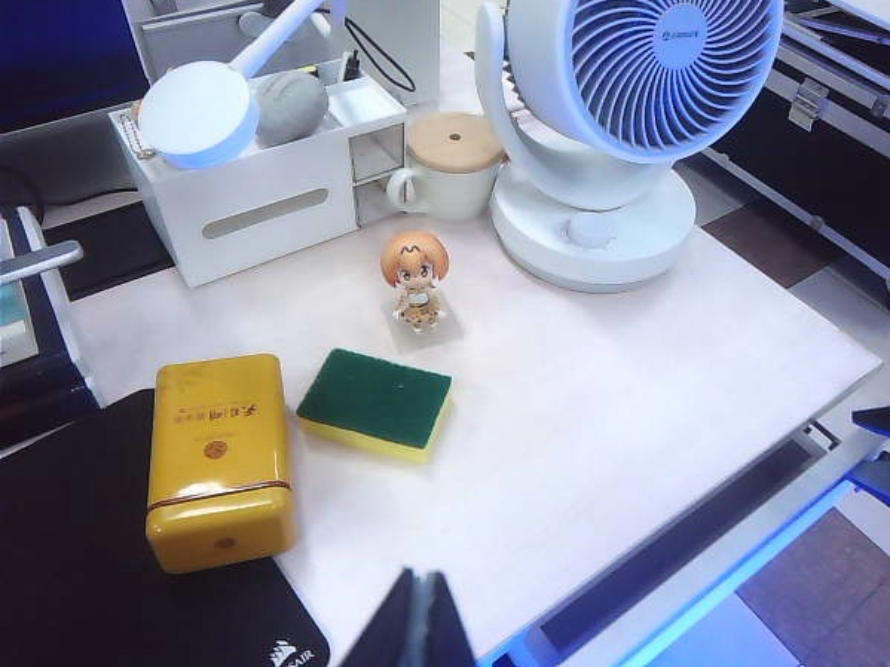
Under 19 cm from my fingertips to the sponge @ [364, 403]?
Nope
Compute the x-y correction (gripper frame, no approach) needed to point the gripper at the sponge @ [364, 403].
8.9 cm to the left; 23.3 cm down
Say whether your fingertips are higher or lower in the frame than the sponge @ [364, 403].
Lower
